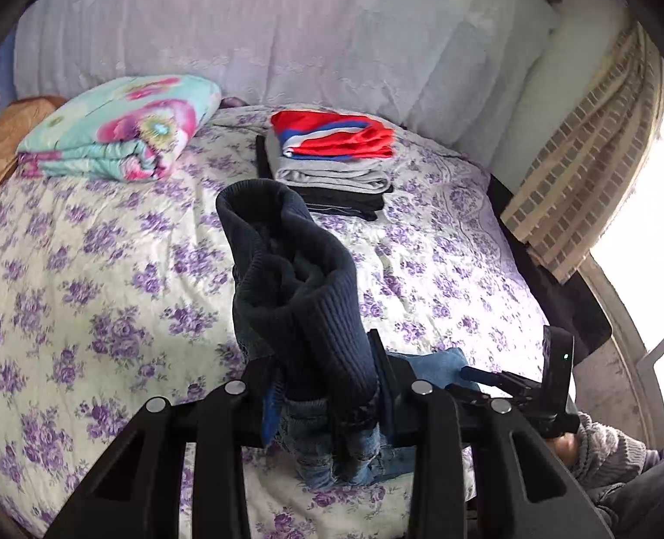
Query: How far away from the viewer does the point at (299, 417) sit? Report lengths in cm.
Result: Roughly 10.0 centimeters.
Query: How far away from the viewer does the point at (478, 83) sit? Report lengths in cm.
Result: Roughly 66.6 centimeters.
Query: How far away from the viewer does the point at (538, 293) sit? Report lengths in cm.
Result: Roughly 67.8 centimeters.
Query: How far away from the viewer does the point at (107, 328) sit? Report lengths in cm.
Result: Roughly 20.9 centimeters.
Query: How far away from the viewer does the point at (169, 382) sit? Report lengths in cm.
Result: Roughly 22.0 centimeters.
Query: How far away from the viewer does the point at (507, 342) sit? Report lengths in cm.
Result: Roughly 46.6 centimeters.
